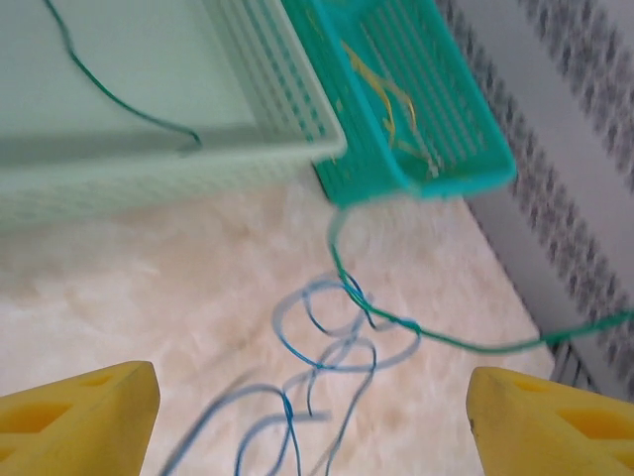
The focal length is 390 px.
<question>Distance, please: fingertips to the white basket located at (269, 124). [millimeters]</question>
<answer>306</answer>
